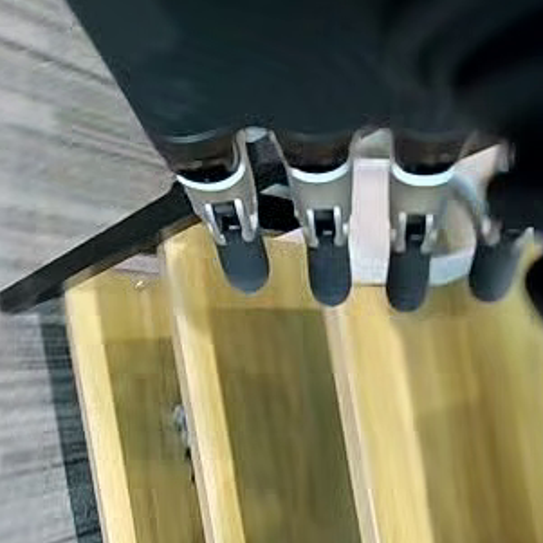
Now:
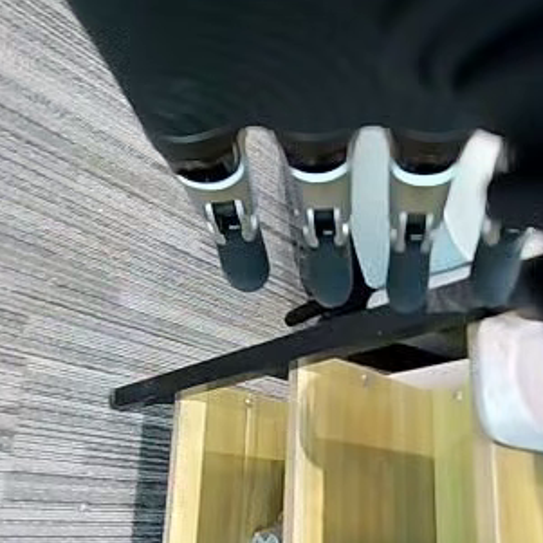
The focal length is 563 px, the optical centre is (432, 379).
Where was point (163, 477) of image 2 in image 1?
[72, 371]
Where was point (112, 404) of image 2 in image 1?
[1, 309]
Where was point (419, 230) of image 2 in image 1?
on the gripper
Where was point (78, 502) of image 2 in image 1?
out of view
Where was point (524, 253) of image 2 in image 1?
on the gripper
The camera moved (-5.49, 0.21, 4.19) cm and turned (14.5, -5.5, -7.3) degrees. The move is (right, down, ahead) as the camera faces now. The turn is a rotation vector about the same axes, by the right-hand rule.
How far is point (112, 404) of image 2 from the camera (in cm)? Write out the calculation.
In image 1: (1, 309)
Lens distortion: small
With the camera's turn undone = (1, 309) rotated by (-14.5, 5.5, 7.3) degrees = (87, 405)
Parallax in x = 87 - 112 = -25 px
Pixels from centre = 87 - 432 = -345 px
Depth = (focal length * move right - pixels from centre * move ahead) / parallax = (563 * (-5.49) - (-345) * 4.19) / (-25) = (-3090.87 - (-1445.55)) / (-25) = -1645.32 / (-25) = 65.8 cm
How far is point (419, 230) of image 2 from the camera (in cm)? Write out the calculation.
In image 1: it moves with the camera, so can't triangulate
Depth: about 14.2 cm
